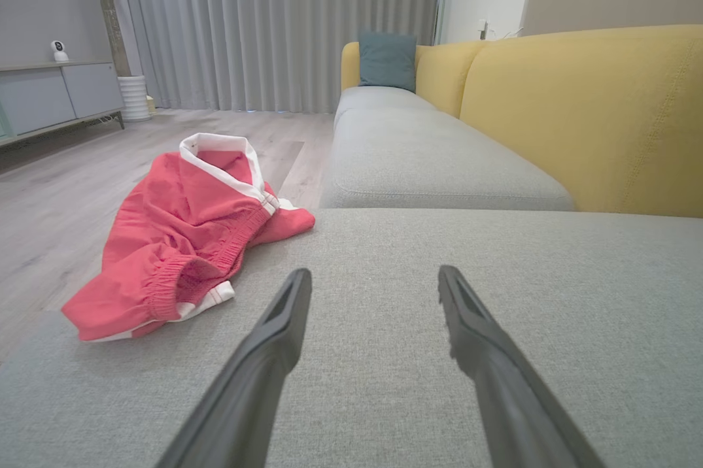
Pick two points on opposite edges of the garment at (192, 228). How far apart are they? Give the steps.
True size: about 22.4 cm
Edges: (77, 329), (261, 170)
Size in the image = sqrt((261 - 77)^2 + (329 - 170)^2) = 243 px
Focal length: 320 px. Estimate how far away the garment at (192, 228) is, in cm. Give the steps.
Distance = focal length * true size / size in the image = 320 * 22.4 / 243 = 29.5 cm
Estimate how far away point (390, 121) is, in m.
1.15
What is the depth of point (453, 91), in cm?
166.5
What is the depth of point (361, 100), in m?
1.75
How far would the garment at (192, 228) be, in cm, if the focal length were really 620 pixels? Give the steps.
Distance = focal length * true size / size in the image = 620 * 22.4 / 243 = 57.2 cm
